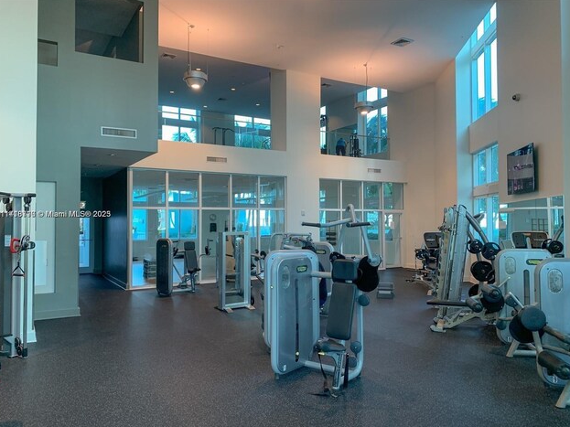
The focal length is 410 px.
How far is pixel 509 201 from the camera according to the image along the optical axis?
746 cm

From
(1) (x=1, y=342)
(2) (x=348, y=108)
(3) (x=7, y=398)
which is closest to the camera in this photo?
(3) (x=7, y=398)

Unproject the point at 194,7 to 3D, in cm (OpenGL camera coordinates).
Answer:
(-168, 381, -755)

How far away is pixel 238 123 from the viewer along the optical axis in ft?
33.7

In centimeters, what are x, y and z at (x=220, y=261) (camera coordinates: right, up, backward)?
(-114, -83, -713)

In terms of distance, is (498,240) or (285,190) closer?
(498,240)

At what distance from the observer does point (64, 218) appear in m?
6.44

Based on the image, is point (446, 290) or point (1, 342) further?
point (446, 290)

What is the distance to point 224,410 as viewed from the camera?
309 centimetres

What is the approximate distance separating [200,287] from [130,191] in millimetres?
2644

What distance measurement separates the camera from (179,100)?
14.3 m

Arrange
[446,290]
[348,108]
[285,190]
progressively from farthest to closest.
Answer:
[348,108]
[285,190]
[446,290]

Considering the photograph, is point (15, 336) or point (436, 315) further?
point (436, 315)

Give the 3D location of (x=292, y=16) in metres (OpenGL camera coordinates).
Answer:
(0.14, 3.84, -7.96)

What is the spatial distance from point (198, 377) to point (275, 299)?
1059mm

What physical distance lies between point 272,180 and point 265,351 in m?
6.67

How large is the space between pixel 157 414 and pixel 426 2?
7827mm

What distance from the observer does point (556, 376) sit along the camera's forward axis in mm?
3273

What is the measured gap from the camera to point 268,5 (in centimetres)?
752

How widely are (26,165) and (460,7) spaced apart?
7.78 meters

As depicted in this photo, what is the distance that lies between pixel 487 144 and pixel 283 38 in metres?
5.12

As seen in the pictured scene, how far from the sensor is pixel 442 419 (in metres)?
2.96

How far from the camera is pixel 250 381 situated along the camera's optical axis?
3.65 m
